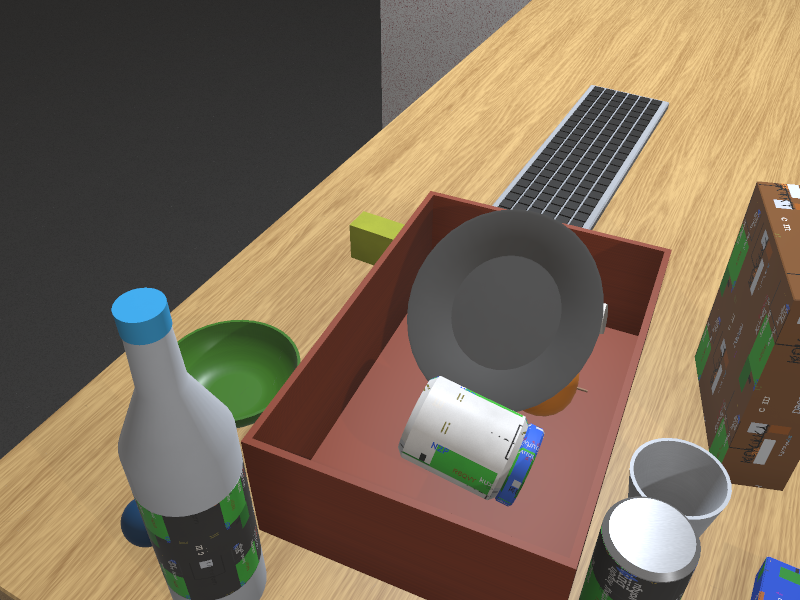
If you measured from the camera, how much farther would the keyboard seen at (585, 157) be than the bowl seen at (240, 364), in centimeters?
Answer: ~29.5 cm
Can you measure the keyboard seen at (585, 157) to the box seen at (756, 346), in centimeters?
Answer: ~53.2 cm
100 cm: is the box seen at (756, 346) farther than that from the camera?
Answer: No
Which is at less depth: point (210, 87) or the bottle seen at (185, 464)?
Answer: The bottle seen at (185, 464)
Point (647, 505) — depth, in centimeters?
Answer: ~54.7 cm
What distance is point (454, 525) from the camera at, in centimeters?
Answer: ~54.1 cm
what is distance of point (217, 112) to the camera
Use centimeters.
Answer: ~314.6 cm
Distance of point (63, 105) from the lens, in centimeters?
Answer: ~318.8 cm
